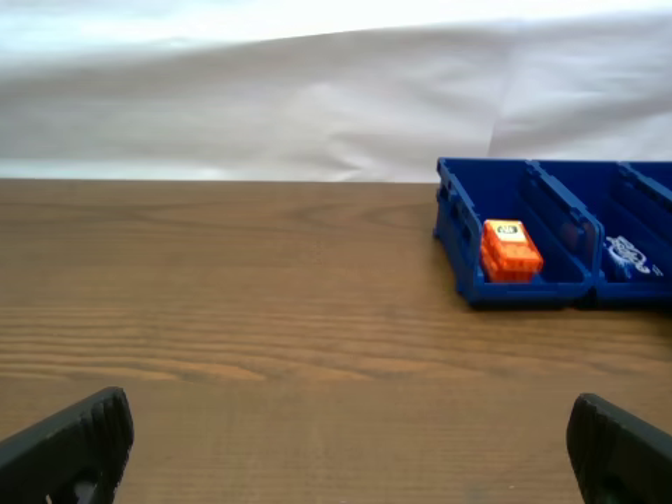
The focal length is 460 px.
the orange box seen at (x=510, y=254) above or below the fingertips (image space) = above
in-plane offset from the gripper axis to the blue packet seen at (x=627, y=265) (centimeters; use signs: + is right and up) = [23.1, -11.0]
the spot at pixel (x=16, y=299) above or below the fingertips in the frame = above
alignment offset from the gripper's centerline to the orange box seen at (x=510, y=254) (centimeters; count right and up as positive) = [12.7, -10.0]
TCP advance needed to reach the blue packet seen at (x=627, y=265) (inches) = 11.4
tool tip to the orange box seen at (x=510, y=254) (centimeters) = 32.6
